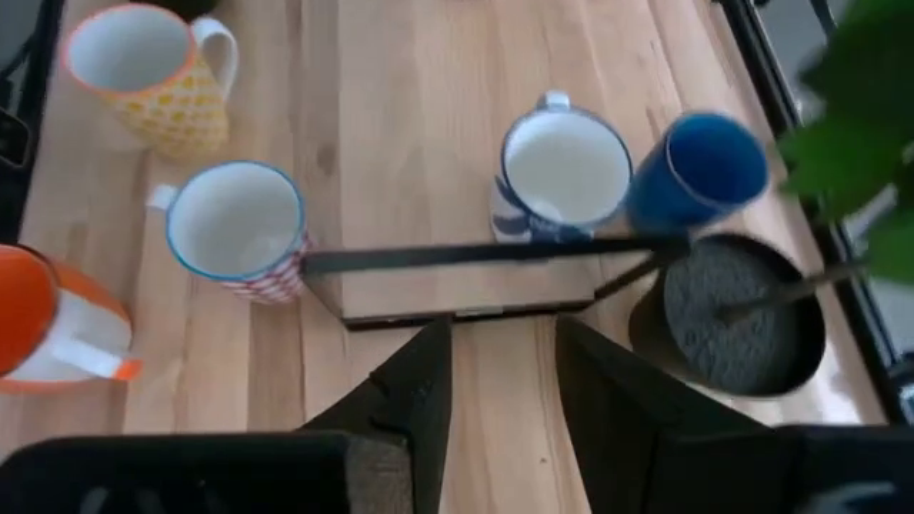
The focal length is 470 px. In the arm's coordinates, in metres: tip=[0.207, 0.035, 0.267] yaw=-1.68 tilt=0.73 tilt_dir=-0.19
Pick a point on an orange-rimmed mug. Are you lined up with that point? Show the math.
Orange-rimmed mug: pixel (64, 321)
Where the gripper would land if lowered vertically: (450, 406)
Gap right in the image: about -0.235 m
Gap up in the image: about 0.039 m
Image right, in the arm's axes = (cos(yaw), sin(yaw)) = (cos(-1.68), sin(-1.68)) = (-0.109, -0.994)
Image up, in the arm's axes = (-sin(yaw), cos(yaw)) = (0.994, -0.109)
Move = gap right * image right + gap up * image up = -0.235 * (-0.109, -0.994) + 0.039 * (0.994, -0.109) = (0.064, 0.229) m
Target = tip + move = (0.207, 0.035) + (0.064, 0.229) = (0.271, 0.264) m
Length of the move = sqrt(0.064^2 + 0.229^2) = 0.238 m
Lined up (within 0.02 m)? 0.238 >= 0.02, so no
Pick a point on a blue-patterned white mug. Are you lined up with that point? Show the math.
Blue-patterned white mug: pixel (563, 180)
Where the gripper would land if lowered vertically: (450, 406)
Gap right in the image: about 0.066 m
Gap up in the image: about 0.134 m
Image right, in the arm's axes = (cos(yaw), sin(yaw)) = (cos(-1.68), sin(-1.68)) = (-0.109, -0.994)
Image up, in the arm's axes = (-sin(yaw), cos(yaw)) = (0.994, -0.109)
Move = gap right * image right + gap up * image up = 0.066 * (-0.109, -0.994) + 0.134 * (0.994, -0.109) = (0.126, -0.080) m
Target = tip + move = (0.207, 0.035) + (0.126, -0.080) = (0.333, -0.045) m
Length of the move = sqrt(0.126^2 + (-0.080)^2) = 0.149 m
Lined up (within 0.02 m)? 0.149 >= 0.02, so no
